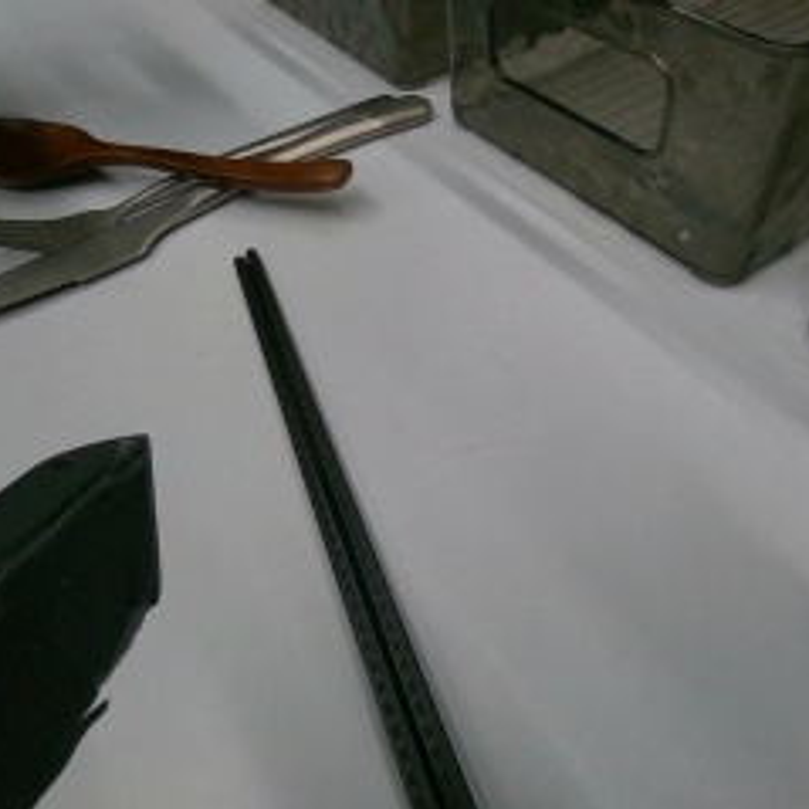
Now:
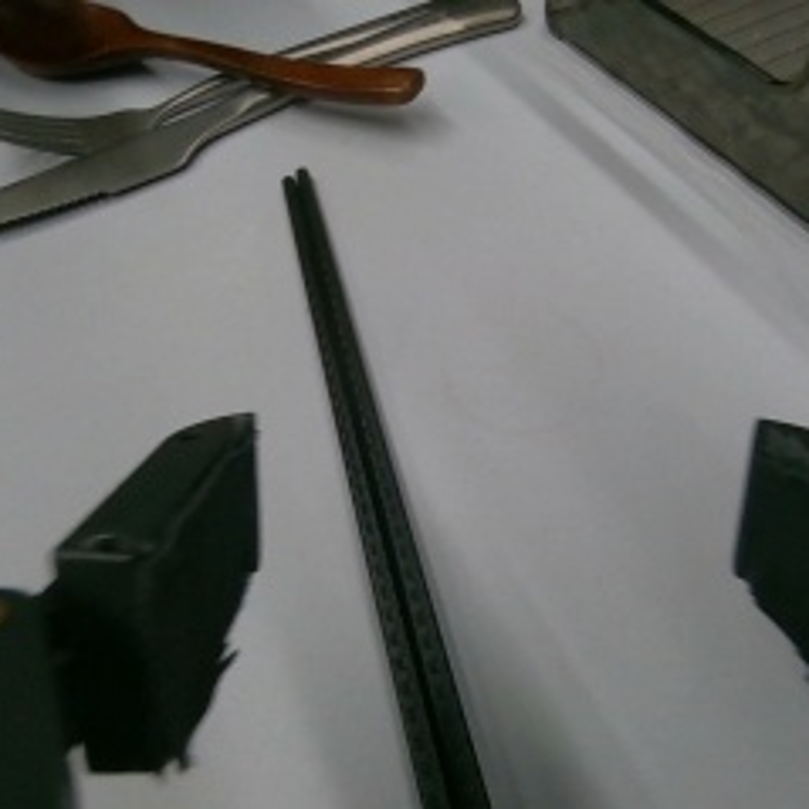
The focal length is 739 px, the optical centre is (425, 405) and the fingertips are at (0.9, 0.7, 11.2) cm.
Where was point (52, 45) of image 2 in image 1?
[17, 160]
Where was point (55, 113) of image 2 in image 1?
[24, 217]
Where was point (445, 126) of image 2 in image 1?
[373, 206]
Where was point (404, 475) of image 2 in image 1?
[360, 495]
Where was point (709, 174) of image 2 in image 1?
[599, 230]
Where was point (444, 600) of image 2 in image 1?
[409, 614]
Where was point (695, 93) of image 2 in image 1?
[582, 165]
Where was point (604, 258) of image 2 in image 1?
[518, 304]
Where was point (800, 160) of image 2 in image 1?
[670, 213]
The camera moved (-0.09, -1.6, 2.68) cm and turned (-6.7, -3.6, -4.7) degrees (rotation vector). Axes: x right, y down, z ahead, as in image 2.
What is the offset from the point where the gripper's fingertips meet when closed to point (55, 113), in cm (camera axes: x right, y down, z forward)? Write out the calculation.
Match in image 1: (24, 217)
Lens distortion: small
Corrected for the turn = (24, 217) rotated by (6.7, 3.6, 4.7) degrees = (88, 98)
Parallax in x = 88 - 55 = 33 px
Pixels from centre = 88 - 425 = -337 px
Depth = (focal length × move right - pixels from centre × move ahead) / parallax = (739 × (-0.09) - (-337) × 2.68) / 33 = (-66.51 - (-903.16)) / 33 = 836.65 / 33 = 25.4 cm
Right of the camera ≈ -12.9 cm
Down from the camera ≈ -10.1 cm
Offset = (right, down, depth) - fingertips = (-12.9, -10.1, 25.4) - (0.9, 0.7, 11.2) = (-13.8, -10.8, 14.2) cm
Is that point where the fingertips would close? no
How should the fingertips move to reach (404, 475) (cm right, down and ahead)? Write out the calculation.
Match in image 1: (360, 495)
Lens distortion: small
Corrected for the turn = (360, 495) rotated by (6.7, 3.6, 4.7) degrees = (403, 404)
Parallax in y = 404 - 475 = -71 px
Pixels from centre = 404 - 405 = -1 px
Depth = (focal length × move down - pixels from centre × move ahead) / parallax = (739 × (-1.6) - (-1) × 2.68) / (-71) = (-1182.4 - (-2.68)) / (-71) = -1179.72 / (-71) = 16.6 cm
Right of the camera = (x - centre x) × depth / focal length = (404 - 425) × 16.6 / 739 = -0.5 cm
Down from the camera = (y - centre y) × depth / focal length = (475 - 405) × 16.6 / 739 = 1.6 cm
Offset = (right, down, depth) - fingertips = (-0.5, 1.6, 16.6) - (0.9, 0.7, 11.2) = (-1.4, 0.9, 5.4) cm
Is that point where the fingertips would close? no
